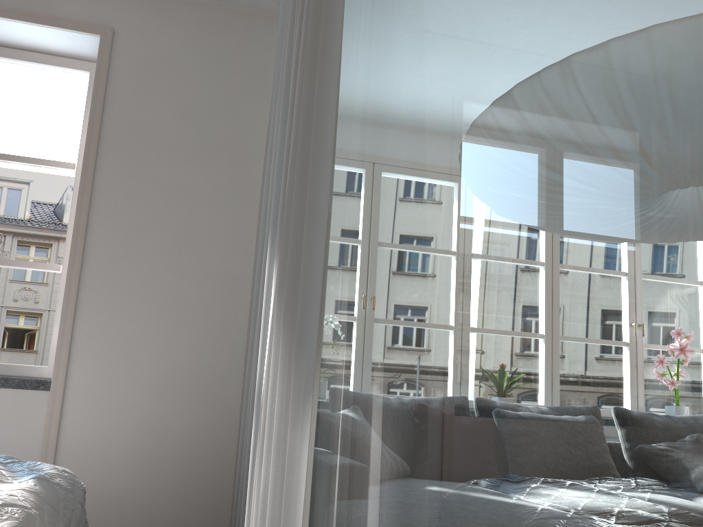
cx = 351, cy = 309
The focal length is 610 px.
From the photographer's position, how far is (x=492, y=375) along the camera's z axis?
1.94 ft

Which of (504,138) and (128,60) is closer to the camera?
(504,138)

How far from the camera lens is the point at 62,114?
94.1 ft

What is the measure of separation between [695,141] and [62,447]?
281cm

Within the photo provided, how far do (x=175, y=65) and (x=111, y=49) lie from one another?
31cm

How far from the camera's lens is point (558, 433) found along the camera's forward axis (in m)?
0.47

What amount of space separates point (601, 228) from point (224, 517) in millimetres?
2638

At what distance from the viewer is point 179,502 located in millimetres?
2727

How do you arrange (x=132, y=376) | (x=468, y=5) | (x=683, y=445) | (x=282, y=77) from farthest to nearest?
(x=132, y=376) > (x=282, y=77) > (x=468, y=5) > (x=683, y=445)

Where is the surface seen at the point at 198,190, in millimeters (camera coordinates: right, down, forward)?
(-745, -580, 2962)

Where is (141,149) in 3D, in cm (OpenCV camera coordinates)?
(-101, -77, 293)

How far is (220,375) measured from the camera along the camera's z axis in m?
2.85

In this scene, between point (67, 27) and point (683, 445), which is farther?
point (67, 27)

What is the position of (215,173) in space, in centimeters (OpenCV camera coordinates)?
(-67, -67, 299)

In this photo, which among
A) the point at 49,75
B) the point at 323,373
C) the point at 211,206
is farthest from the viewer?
the point at 49,75

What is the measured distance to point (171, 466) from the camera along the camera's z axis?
2742mm

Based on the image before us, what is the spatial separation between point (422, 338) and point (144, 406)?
7.38 ft

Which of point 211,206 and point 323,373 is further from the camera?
point 211,206

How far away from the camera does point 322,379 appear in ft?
4.90

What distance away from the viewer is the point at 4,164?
28453mm

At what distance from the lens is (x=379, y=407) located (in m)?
0.97

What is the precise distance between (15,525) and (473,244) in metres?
1.11

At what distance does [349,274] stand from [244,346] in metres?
1.69
